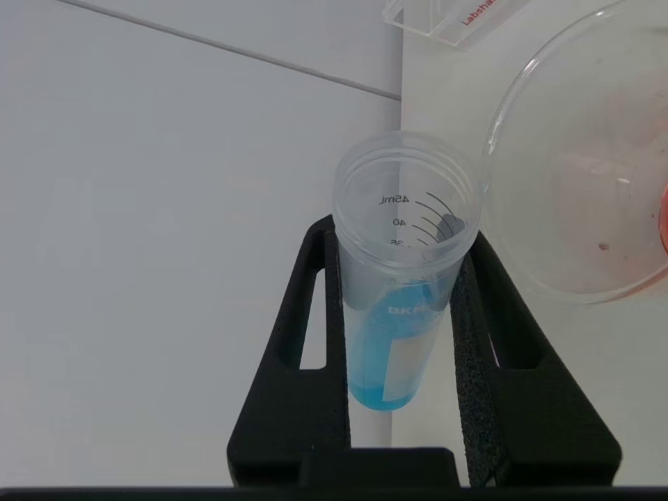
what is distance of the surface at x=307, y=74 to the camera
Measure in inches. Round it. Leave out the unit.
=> 16
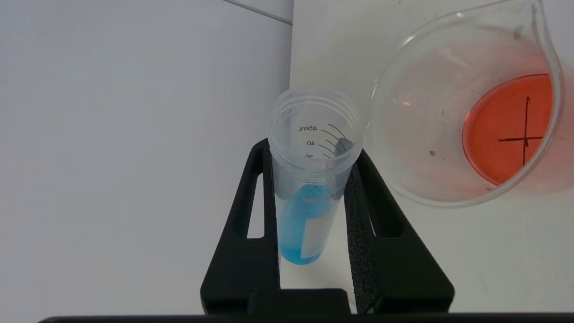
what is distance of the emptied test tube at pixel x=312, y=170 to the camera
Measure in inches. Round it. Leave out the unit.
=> 4
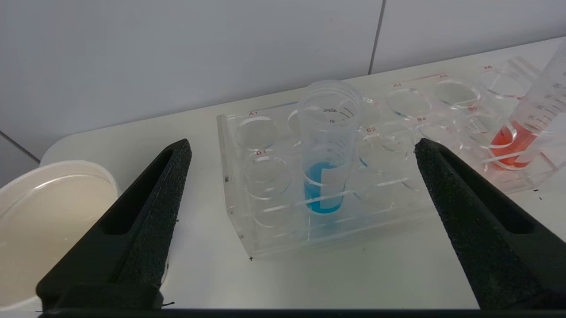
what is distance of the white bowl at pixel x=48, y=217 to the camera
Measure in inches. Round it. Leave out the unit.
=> 7
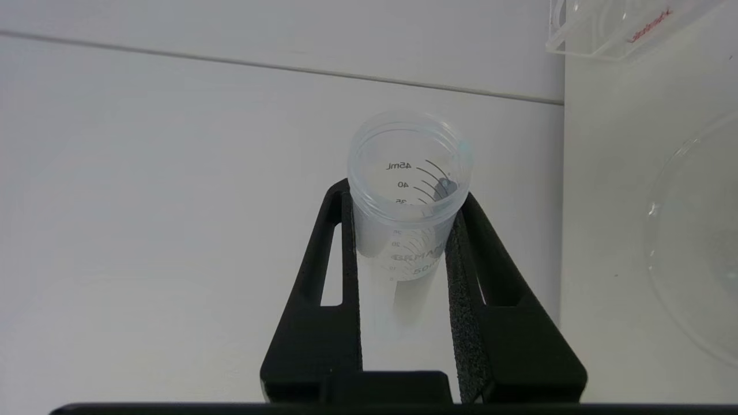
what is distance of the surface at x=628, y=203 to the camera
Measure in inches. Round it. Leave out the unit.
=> 12
